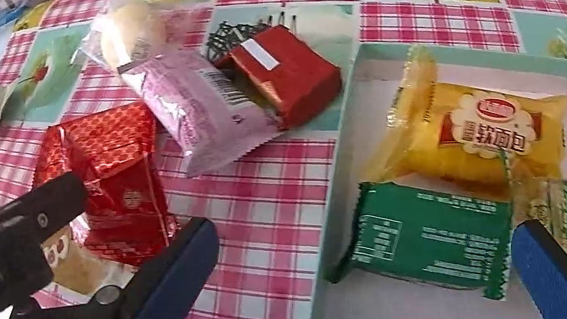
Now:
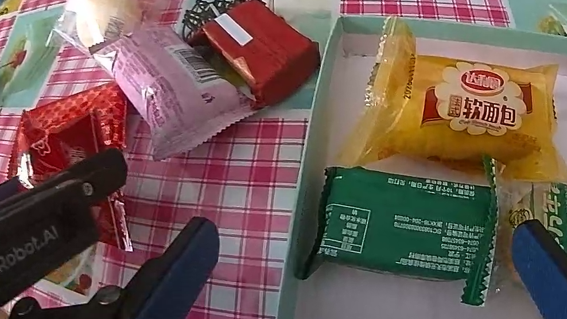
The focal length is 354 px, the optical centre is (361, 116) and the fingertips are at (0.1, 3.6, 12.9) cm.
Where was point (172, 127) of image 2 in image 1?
[204, 147]
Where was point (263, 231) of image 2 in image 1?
[291, 244]
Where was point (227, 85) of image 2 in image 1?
[255, 107]
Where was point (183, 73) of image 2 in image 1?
[214, 95]
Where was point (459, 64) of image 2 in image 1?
[475, 92]
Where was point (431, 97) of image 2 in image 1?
[447, 121]
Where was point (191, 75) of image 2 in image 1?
[221, 97]
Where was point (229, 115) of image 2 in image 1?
[258, 136]
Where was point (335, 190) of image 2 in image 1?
[369, 203]
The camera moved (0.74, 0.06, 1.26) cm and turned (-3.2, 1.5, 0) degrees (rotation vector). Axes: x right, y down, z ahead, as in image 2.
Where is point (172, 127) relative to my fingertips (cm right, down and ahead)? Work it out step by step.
Match in image 1: (204, 147)
Lens distortion: too large to triangulate
Depth by eye ≈ 15.3 cm
Right of the camera ≈ -9.1 cm
Down from the camera ≈ 0.5 cm
From the fingertips = (right, down, depth) − fingertips = (-9.1, 0.5, 15.3) − (0.1, 3.6, 12.9) = (-9.2, -3.1, 2.4) cm
Between the fingers? no
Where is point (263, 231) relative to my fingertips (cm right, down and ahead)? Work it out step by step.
Match in image 1: (291, 244)
Lens distortion: too large to triangulate
Depth by eye ≈ 15.7 cm
Right of the camera ≈ -4.7 cm
Down from the camera ≈ 5.4 cm
From the fingertips = (right, down, depth) − fingertips = (-4.7, 5.4, 15.7) − (0.1, 3.6, 12.9) = (-4.8, 1.8, 2.8) cm
Between the fingers? no
